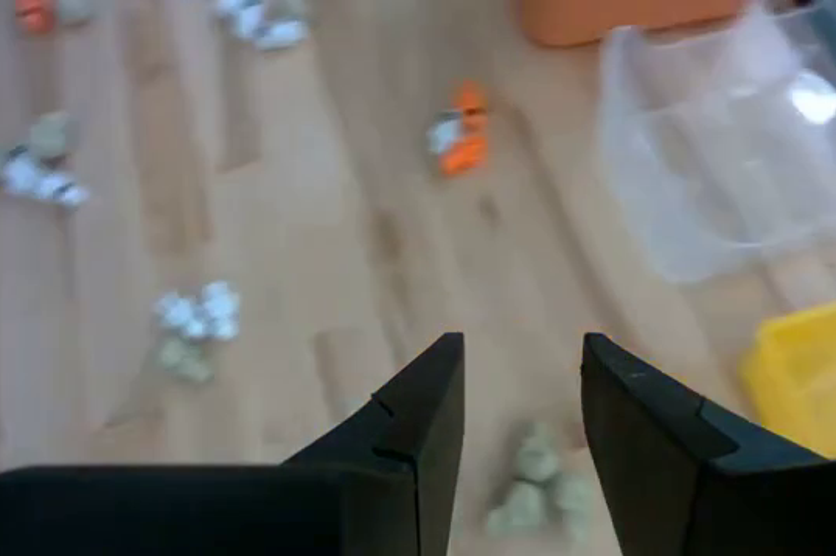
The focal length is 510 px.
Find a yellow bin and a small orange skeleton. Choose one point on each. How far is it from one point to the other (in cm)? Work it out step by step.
Yellow bin: at (835, 356), depth ≈ 28.7 cm
Small orange skeleton: at (459, 140), depth ≈ 33.0 cm
Gap across the image ≈ 25.6 cm
Depth gap = 33.0 − 28.7 = 4.3 cm
Distance = √(gap across the image² + depth gap²) = √(25.6² + 4.3²) = 26.0 cm
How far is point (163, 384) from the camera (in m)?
0.288
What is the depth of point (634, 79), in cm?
35.7
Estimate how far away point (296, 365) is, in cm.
29.1
